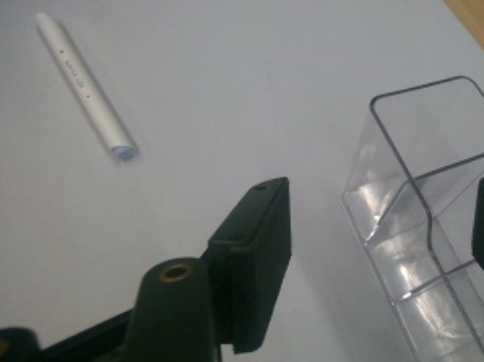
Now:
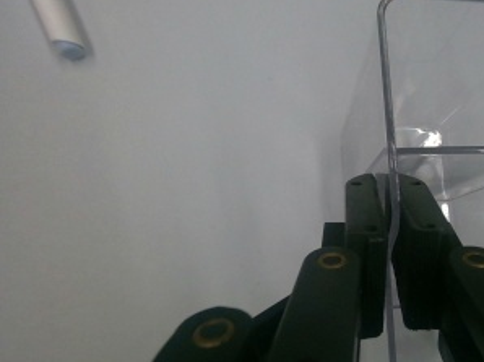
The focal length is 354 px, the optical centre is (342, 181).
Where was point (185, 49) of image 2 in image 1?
[209, 136]
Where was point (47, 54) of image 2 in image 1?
[106, 158]
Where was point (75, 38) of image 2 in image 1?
[127, 143]
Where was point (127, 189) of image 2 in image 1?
[179, 250]
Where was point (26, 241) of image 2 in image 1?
[105, 305]
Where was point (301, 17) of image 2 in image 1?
[292, 97]
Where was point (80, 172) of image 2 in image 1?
[140, 244]
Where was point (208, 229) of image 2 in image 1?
hidden
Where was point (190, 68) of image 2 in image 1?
[215, 150]
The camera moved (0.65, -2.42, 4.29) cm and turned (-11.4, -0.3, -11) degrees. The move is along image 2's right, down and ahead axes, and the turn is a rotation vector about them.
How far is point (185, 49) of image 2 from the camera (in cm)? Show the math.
In image 1: (209, 136)
Lens distortion: small
Corrected for the turn = (209, 136) rotated by (11.4, 0.3, 11) degrees = (223, 36)
Disparity in x = 223 − 185 = 38 px
Pixels from centre = 223 − 342 = -119 px
Depth = (focal length × move right − pixels from centre × move ahead) / disparity = (354 × 0.65 − (-119) × 4.29) / 38 = (230.1 − (-510.51)) / 38 = 740.61 / 38 = 19.5 cm
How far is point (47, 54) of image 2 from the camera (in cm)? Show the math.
In image 1: (106, 158)
Lens distortion: small
Corrected for the turn = (106, 158) rotated by (11.4, 0.3, 11) degrees = (114, 39)
Disparity in x = 114 − 47 = 67 px
Pixels from centre = 114 − 342 = -228 px
Depth = (focal length × move right − pixels from centre × move ahead) / disparity = (354 × 0.65 − (-228) × 4.29) / 67 = (230.1 − (-978.12)) / 67 = 1208.22 / 67 = 18.0 cm
